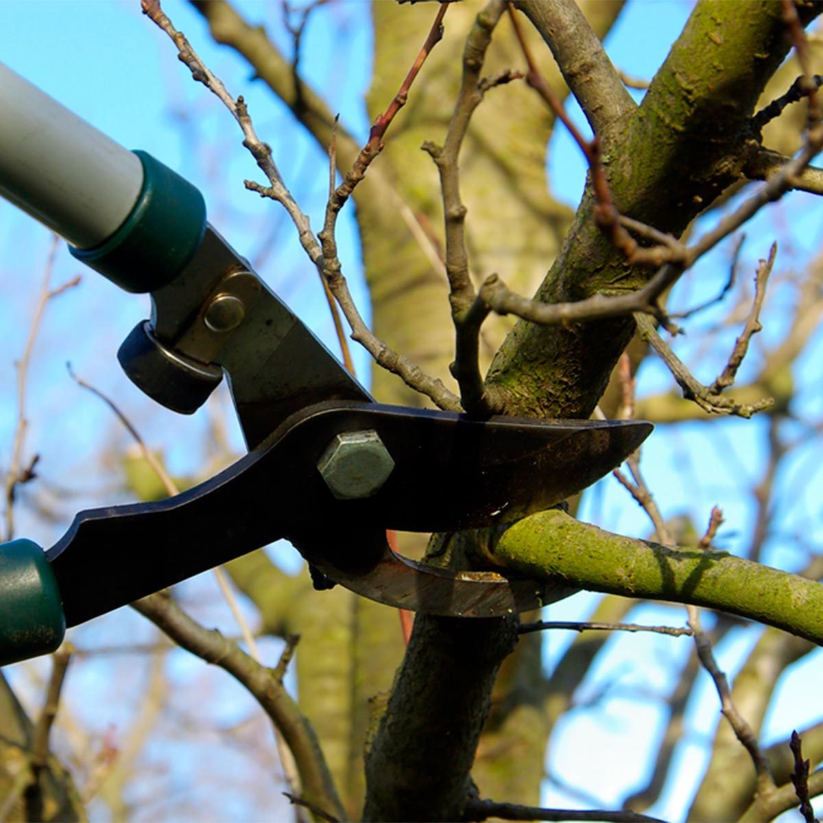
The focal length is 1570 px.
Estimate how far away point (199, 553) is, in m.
0.50
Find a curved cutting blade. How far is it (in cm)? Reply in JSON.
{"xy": [347, 528], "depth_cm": 50.9}
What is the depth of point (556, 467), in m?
0.49
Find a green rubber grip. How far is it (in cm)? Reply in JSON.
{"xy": [151, 232], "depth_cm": 44.9}
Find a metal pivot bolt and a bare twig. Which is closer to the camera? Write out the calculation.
Metal pivot bolt: at (355, 464), depth ≈ 49.0 cm
Bare twig: at (700, 634), depth ≈ 60.8 cm
Compare the depths: 49.0 < 60.8
Closer to the camera: metal pivot bolt
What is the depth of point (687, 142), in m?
0.44
